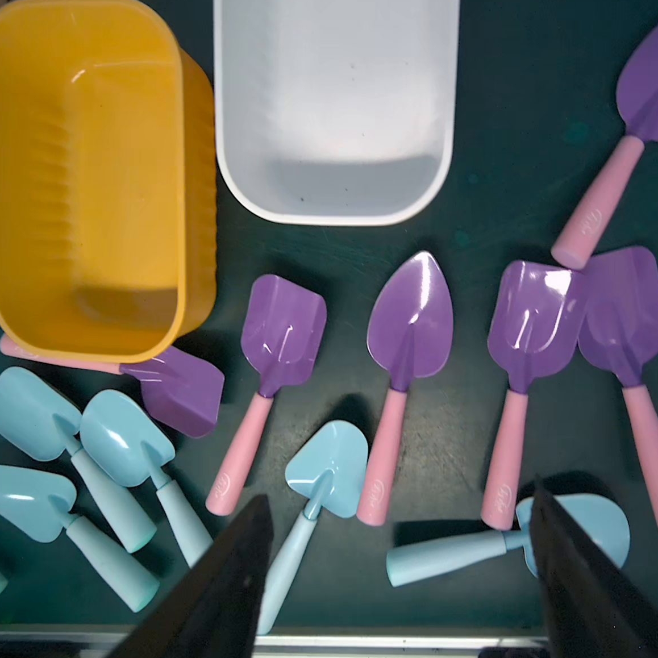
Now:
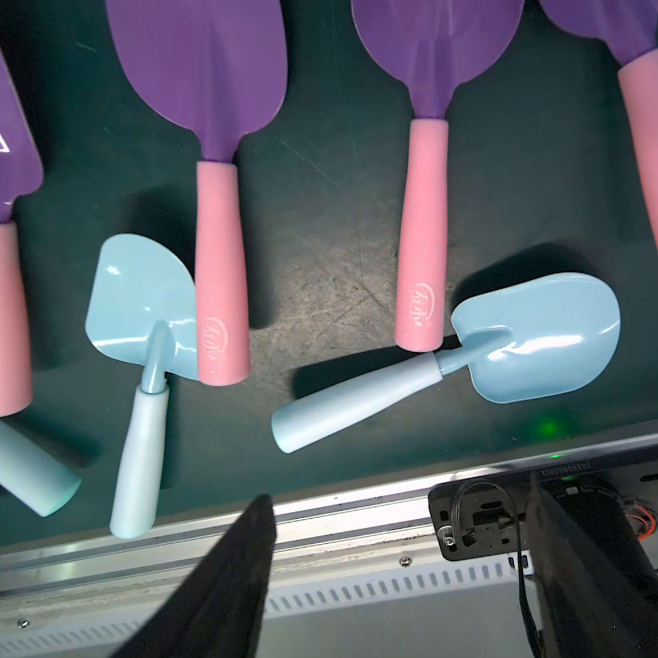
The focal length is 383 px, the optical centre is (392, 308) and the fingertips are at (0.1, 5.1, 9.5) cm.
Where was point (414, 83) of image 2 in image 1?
[512, 373]
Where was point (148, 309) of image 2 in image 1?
[332, 463]
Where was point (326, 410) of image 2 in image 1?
[424, 558]
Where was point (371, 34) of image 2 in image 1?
[494, 348]
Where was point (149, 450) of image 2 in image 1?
[293, 562]
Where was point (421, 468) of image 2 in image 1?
[476, 628]
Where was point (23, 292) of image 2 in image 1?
[260, 437]
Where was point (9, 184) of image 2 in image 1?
[285, 379]
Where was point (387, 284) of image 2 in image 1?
[476, 475]
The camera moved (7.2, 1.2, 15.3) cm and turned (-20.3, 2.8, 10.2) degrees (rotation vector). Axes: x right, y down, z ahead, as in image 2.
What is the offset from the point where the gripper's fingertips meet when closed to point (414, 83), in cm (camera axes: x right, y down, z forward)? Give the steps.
Same point in image 1: (512, 373)
Lens distortion: small, but non-square pixels can throw off triangulation
Depth by eye ≈ 16.9 cm
Right of the camera ≈ 0.9 cm
Down from the camera ≈ -9.2 cm
Offset = (right, down, depth) - fingertips = (0.9, -9.2, 16.9) - (0.1, 5.1, 9.5) = (0.8, -14.3, 7.4) cm
Between the fingers? no
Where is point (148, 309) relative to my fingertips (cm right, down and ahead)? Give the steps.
Same point in image 1: (332, 463)
Lens distortion: small
Corrected for the turn = (332, 463) rotated by (20.3, -2.8, -10.2) degrees = (333, 330)
Disparity in x = 333 - 148 = 185 px
Pixels from centre = 333 - 392 = -59 px
Depth = (focal length × move right - pixels from centre × move ahead) / disparity = (383 × 7.2 - (-59) × 15.3) / 185 = (2757.6 - (-902.7)) / 185 = 3660.3 / 185 = 19.8 cm
Right of the camera = (x - centre x) × depth / focal length = (148 - 392) × 19.8 / 383 = -12.6 cm
Down from the camera = (y - centre y) × depth / focal length = (309 - 308) × 19.8 / 383 = 0.1 cm
Offset = (right, down, depth) - fingertips = (-12.6, 0.1, 19.8) - (0.1, 5.1, 9.5) = (-12.7, -5.0, 10.3) cm
Between the fingers? no
